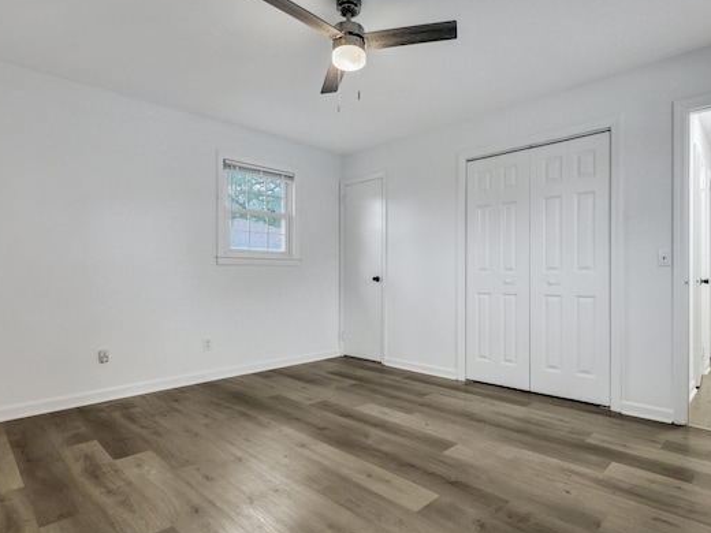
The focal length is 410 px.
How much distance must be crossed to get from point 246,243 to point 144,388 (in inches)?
65.4

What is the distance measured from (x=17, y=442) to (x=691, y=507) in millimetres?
3683

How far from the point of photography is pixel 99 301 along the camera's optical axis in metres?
3.44

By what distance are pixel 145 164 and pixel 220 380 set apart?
2100 millimetres

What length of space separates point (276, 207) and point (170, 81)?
5.54 feet

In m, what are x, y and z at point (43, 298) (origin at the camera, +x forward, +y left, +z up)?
(3.19, 2.33, -0.24)

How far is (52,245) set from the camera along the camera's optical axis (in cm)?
324

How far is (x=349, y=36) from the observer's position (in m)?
2.22

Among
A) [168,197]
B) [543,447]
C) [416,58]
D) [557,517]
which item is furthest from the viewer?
[168,197]

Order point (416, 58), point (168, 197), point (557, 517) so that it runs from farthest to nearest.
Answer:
point (168, 197) > point (416, 58) > point (557, 517)

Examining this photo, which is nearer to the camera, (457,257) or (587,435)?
(587,435)

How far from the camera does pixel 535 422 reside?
279 centimetres

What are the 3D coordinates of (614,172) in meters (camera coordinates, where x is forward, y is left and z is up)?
(3.02, -1.95, 0.70)

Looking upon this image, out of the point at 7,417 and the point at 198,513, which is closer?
the point at 198,513

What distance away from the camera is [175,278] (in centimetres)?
387

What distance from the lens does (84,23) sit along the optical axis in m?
2.59

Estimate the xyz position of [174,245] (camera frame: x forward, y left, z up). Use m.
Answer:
(3.87, 1.65, 0.19)

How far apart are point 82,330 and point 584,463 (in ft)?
11.9

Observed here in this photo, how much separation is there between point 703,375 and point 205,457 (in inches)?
181

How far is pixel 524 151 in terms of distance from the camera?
11.7 ft

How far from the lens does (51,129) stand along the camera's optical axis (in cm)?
326

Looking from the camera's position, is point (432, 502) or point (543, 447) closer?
point (432, 502)

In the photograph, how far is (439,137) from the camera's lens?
422 centimetres
